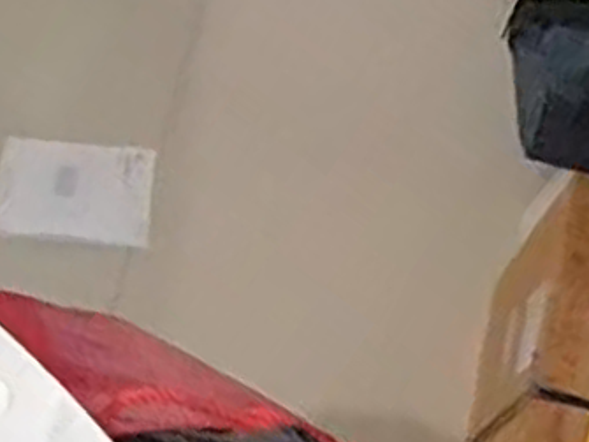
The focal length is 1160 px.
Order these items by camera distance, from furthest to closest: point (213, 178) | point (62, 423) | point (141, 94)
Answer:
point (141, 94) > point (213, 178) > point (62, 423)

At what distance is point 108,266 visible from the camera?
1.614 metres

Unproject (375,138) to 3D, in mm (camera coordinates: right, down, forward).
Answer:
(125, -128, 1834)

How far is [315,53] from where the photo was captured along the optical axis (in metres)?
1.804

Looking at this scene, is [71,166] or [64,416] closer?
[64,416]

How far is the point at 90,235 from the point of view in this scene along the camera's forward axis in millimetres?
1562

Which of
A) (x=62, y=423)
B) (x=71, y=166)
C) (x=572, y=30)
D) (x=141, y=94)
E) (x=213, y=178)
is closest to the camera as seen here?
(x=62, y=423)

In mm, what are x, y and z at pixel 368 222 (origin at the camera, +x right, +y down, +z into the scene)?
(114, 3, 1815)

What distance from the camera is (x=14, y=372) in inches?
16.66

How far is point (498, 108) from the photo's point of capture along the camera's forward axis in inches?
72.58

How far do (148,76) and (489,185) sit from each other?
2.085ft

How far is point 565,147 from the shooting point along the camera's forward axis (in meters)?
1.288

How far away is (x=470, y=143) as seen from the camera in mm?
1839

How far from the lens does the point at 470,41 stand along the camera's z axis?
1832mm

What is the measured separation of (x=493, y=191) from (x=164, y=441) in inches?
55.92

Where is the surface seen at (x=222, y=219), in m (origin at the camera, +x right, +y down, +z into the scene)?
(-0.107, -0.003, 1.726)

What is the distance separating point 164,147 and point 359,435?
1.665ft

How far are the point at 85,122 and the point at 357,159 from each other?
0.541 meters

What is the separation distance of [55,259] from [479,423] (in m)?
0.601

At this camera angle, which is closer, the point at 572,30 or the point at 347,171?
the point at 572,30

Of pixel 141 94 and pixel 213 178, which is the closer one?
pixel 213 178

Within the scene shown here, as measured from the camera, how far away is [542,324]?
4.057 ft

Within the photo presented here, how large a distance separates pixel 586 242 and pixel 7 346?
2.840 ft
